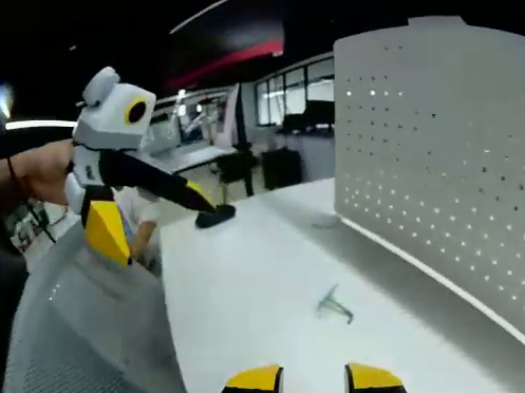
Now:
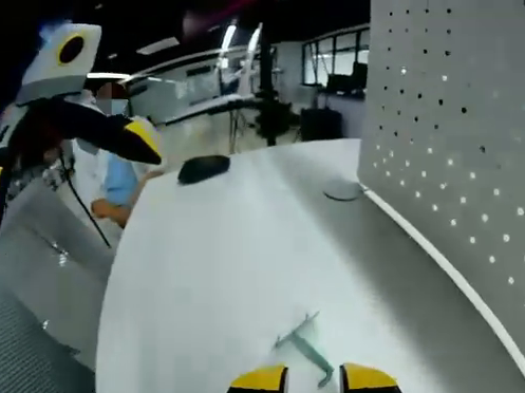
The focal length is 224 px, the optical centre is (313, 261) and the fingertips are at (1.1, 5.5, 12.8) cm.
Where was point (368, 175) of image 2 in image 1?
[343, 207]
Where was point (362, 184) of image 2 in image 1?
[339, 214]
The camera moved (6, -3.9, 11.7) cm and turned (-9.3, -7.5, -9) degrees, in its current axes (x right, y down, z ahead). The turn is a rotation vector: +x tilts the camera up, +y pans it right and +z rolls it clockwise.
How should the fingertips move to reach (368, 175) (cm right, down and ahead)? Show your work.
Match in image 1: (343, 207)
Lens distortion: too large to triangulate
Depth by eye ≈ 27.9 cm
Right of the camera ≈ 7.3 cm
Down from the camera ≈ -11.5 cm
From the fingertips = (right, down, depth) − fingertips = (7.3, -11.5, 27.9) − (1.1, 5.5, 12.8) = (6.2, -17.0, 15.1) cm
Between the fingers? no
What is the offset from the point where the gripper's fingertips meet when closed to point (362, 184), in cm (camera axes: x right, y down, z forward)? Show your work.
Match in image 1: (339, 214)
Lens distortion: too large to triangulate
Depth by eye ≈ 29.9 cm
Right of the camera ≈ 6.9 cm
Down from the camera ≈ -10.9 cm
From the fingertips = (right, down, depth) − fingertips = (6.9, -10.9, 29.9) − (1.1, 5.5, 12.8) = (5.8, -16.4, 17.1) cm
Between the fingers? no
